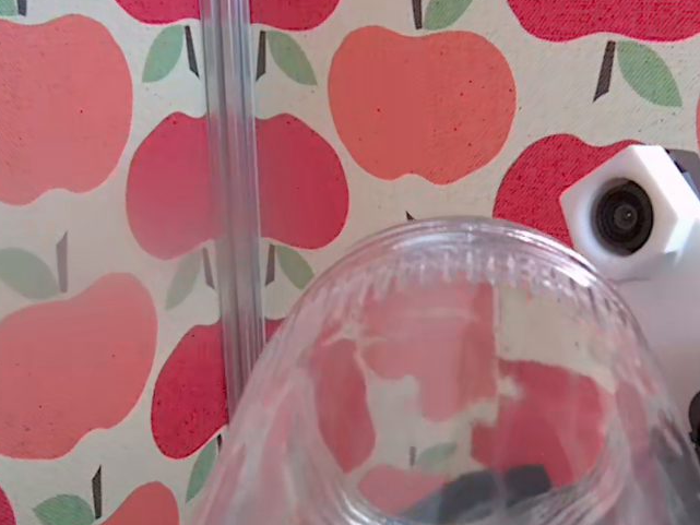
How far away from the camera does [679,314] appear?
0.19 meters

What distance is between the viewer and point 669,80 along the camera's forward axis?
564 mm

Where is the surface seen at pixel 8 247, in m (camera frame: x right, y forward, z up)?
(-0.254, 0.596, 0.010)

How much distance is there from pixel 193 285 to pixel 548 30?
42.1cm

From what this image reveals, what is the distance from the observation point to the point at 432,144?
26.84 inches

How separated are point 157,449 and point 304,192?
28.0 centimetres

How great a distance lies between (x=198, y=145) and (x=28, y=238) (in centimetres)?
20.2

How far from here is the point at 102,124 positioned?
0.66m

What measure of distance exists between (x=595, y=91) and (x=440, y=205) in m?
0.17

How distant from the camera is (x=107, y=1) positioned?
655 millimetres

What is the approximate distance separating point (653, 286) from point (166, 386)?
631 mm

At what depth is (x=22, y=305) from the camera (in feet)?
2.01

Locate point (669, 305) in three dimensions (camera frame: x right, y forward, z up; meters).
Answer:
(0.087, 0.189, -0.011)

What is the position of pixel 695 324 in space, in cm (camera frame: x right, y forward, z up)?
(9.2, 18.5, -1.6)

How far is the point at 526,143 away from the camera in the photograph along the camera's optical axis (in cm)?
63.6

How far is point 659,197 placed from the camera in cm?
18.2

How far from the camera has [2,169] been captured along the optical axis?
58.7 cm
